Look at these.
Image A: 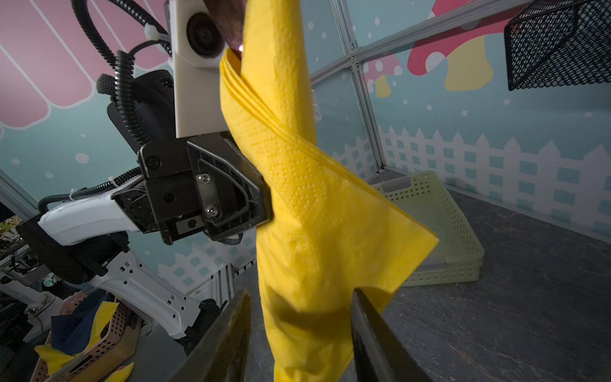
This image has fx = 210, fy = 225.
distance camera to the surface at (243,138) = 0.09 m
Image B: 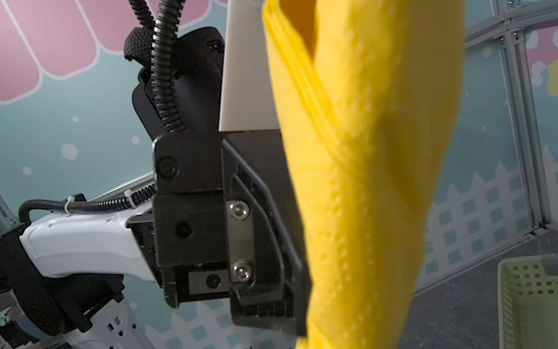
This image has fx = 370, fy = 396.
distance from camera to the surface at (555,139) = 0.71 m
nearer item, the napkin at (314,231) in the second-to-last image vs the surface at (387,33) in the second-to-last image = the napkin at (314,231) in the second-to-last image
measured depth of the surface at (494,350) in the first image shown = 0.34 m
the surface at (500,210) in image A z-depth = 0.52 m
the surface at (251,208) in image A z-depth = 0.10 m
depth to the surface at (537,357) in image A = 0.32 m
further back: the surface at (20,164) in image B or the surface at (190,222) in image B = the surface at (20,164) in image B
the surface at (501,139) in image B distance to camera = 0.77 m
